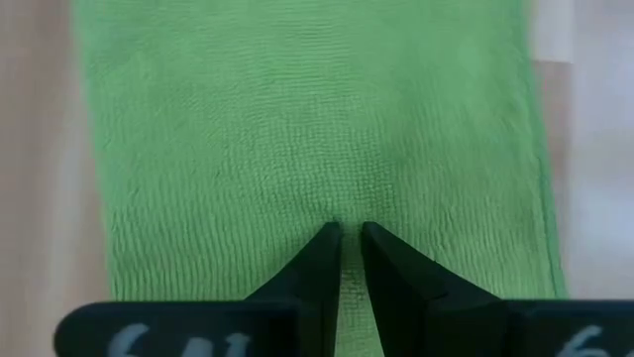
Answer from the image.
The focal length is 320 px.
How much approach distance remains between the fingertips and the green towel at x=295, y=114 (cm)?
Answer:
1.8 cm
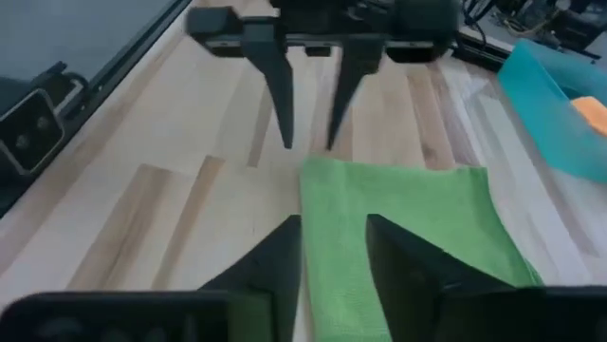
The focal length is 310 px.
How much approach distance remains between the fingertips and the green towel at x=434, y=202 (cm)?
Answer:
18.8 cm
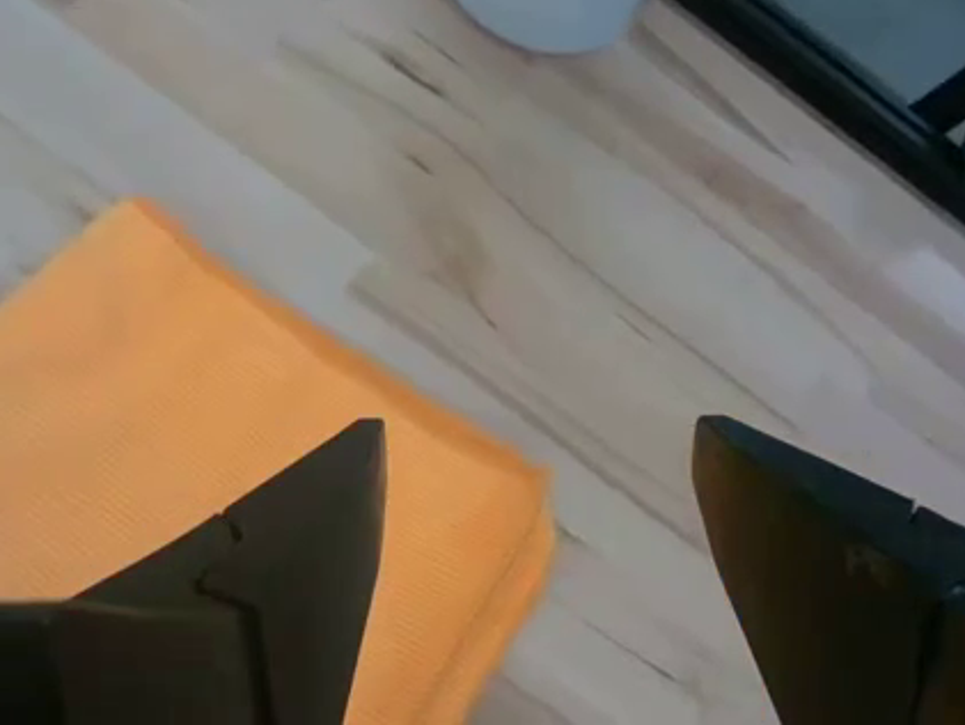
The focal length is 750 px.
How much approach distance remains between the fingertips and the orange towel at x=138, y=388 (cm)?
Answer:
11.5 cm
